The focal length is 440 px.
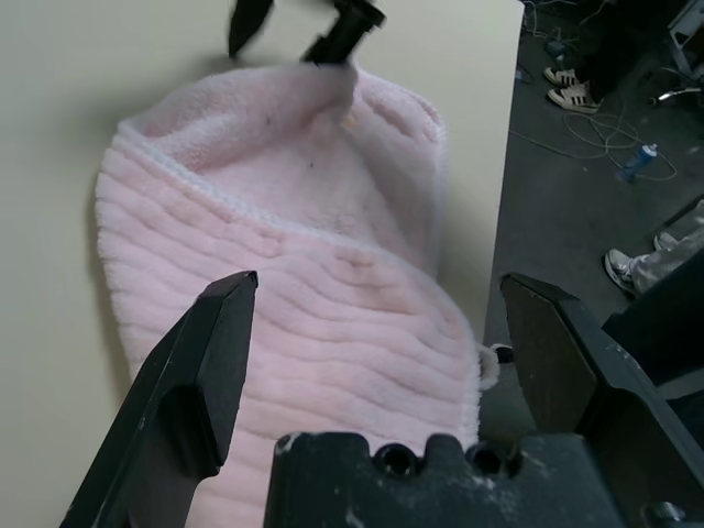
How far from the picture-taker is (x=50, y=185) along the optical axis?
0.719 ft

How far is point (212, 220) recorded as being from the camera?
22.7 cm

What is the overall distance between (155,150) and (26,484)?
0.548ft

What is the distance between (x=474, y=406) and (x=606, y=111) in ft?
7.54

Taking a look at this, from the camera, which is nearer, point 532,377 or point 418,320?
point 532,377

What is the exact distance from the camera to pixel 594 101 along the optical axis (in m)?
2.00

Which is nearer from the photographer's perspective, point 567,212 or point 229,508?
point 229,508

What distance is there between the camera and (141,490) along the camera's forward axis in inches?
2.52

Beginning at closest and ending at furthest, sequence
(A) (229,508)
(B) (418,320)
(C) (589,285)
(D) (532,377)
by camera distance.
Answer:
(D) (532,377)
(A) (229,508)
(B) (418,320)
(C) (589,285)

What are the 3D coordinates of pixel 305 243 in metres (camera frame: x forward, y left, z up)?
(0.241, 0.025, 0.013)

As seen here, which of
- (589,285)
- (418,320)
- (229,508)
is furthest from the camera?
(589,285)

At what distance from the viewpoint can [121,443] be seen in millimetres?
65

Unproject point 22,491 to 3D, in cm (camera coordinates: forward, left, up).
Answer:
(14.8, 11.3, -7.7)

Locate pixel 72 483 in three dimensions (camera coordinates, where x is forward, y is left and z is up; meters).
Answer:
(0.153, 0.099, -0.077)

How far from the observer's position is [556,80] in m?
2.00

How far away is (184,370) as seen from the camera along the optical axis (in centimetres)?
7.7

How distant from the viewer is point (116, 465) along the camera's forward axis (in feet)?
0.20

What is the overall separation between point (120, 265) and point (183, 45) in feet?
0.68

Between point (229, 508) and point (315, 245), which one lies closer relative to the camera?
point (229, 508)

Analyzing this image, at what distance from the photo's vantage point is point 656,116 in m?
2.14

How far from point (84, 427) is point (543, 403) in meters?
0.16

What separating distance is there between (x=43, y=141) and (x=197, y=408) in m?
0.23

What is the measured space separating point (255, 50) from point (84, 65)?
12.6 centimetres
